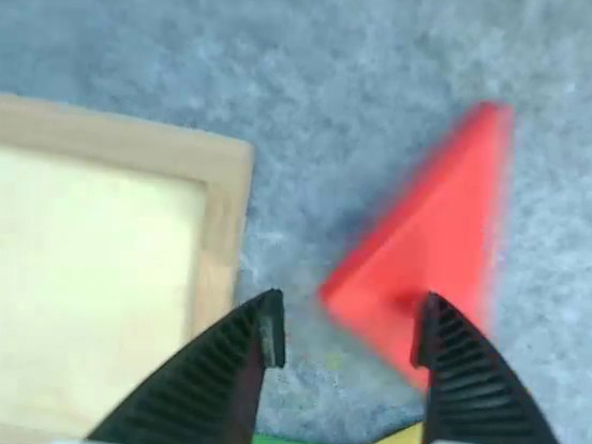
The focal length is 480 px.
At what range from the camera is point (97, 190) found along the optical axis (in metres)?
0.133

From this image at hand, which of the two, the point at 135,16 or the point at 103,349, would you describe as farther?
the point at 103,349

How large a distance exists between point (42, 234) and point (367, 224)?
0.298 feet

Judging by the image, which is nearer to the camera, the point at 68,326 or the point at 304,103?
the point at 304,103

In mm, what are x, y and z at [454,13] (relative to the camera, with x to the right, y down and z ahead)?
(37, -49, 112)

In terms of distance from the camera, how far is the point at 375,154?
4.97 inches

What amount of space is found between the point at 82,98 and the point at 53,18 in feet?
0.063

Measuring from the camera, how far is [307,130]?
12.5cm

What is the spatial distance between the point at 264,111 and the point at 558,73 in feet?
0.240

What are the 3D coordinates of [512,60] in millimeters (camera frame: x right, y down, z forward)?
(52, -39, 115)

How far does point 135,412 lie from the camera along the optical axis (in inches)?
3.26

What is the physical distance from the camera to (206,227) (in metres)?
0.128

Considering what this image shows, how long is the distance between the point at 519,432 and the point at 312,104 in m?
0.085

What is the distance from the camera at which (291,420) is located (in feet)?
0.533

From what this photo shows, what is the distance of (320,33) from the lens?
11.6cm

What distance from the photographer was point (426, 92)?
4.69 inches

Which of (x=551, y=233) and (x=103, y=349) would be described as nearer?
(x=551, y=233)

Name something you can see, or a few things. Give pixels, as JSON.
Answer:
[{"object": "red triangle", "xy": [438, 227]}]
